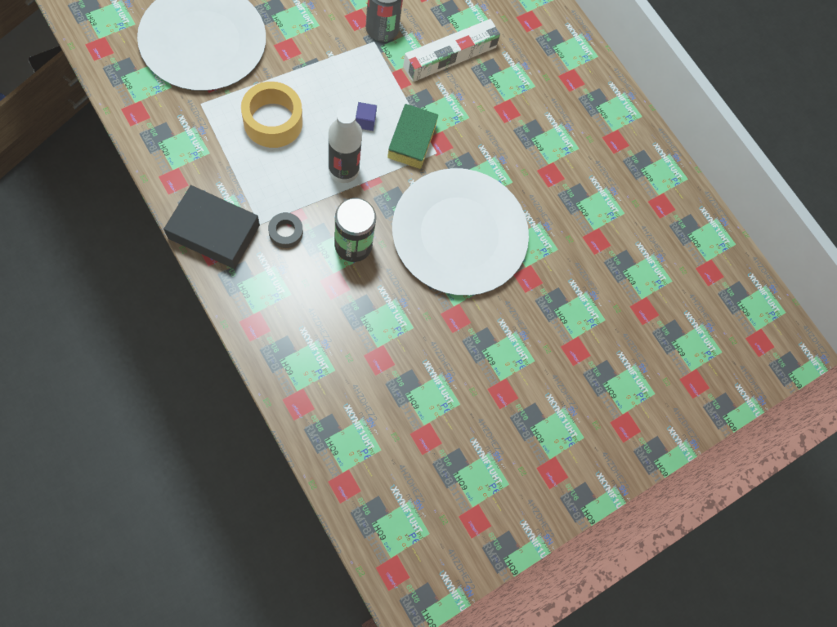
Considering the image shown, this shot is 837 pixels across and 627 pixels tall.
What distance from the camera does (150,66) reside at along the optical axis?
1443 mm

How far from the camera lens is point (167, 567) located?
81.41 inches

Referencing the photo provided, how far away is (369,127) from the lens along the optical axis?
145.9cm

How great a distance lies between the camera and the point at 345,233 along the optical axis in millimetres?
1275

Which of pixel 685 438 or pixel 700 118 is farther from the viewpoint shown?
pixel 700 118

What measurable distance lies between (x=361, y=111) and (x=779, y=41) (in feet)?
6.664

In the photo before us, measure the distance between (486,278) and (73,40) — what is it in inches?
34.15

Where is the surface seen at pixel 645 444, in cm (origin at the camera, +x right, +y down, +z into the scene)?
(37.9, 21.9, 134.3)

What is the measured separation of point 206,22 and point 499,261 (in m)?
0.709

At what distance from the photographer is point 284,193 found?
4.630 feet

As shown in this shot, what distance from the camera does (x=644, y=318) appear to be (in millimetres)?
1414

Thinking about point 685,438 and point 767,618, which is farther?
point 767,618

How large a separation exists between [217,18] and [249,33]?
0.233ft

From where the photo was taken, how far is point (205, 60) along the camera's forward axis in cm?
147.4

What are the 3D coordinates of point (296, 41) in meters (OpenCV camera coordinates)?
(-0.230, -0.513, 1.513)

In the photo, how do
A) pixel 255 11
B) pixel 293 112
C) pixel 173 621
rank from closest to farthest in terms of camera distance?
pixel 293 112 → pixel 255 11 → pixel 173 621

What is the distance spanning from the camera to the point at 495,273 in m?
1.396
